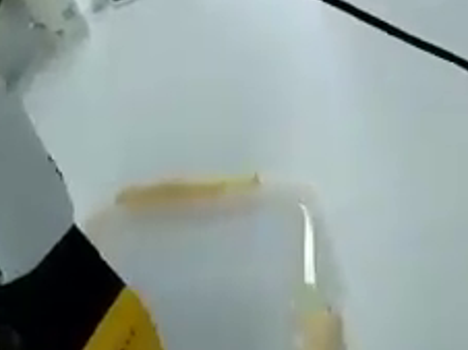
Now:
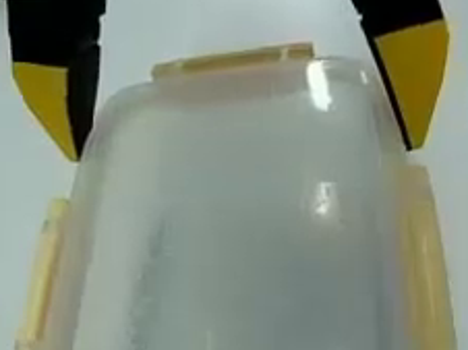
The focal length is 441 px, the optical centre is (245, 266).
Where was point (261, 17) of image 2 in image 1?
[203, 230]
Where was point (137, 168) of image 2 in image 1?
out of view
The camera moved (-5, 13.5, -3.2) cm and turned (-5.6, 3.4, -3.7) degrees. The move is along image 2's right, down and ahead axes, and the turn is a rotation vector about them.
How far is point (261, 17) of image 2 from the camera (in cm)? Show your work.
Match in image 1: (203, 230)
Lens distortion: too large to triangulate
Depth ≈ 28.7 cm
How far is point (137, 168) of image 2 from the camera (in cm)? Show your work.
Match in image 1: out of view, so can't triangulate
Depth ≈ 15.2 cm
